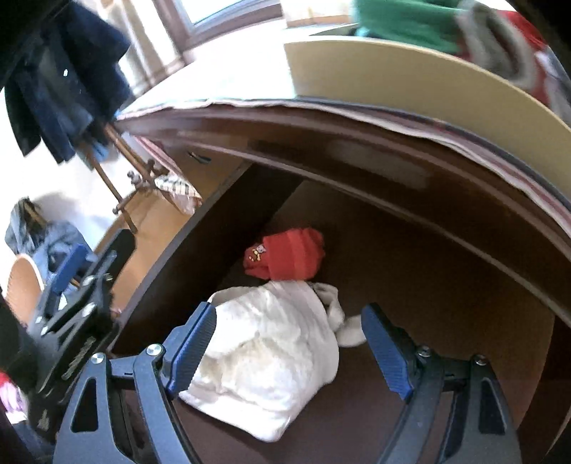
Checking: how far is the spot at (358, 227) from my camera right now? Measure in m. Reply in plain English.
The spot at (358, 227) is at a depth of 0.210 m.

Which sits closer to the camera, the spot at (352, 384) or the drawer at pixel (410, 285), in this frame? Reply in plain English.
Of the two, the spot at (352, 384) and the drawer at pixel (410, 285), the one nearest the camera is the spot at (352, 384).

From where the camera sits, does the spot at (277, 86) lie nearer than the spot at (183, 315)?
Yes.

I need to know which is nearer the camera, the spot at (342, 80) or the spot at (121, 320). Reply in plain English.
The spot at (342, 80) and the spot at (121, 320) differ in depth, and the closer of them is the spot at (342, 80).

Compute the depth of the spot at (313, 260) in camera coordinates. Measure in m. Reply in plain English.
Along the camera's viewing axis, the spot at (313, 260) is 0.156 m out.

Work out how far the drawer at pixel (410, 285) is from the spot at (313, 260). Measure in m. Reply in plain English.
From the drawer at pixel (410, 285) to the spot at (313, 260) it is 0.097 m.

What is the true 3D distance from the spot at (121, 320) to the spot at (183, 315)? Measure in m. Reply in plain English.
Between the spot at (121, 320) and the spot at (183, 315), the distance is 0.064 m.

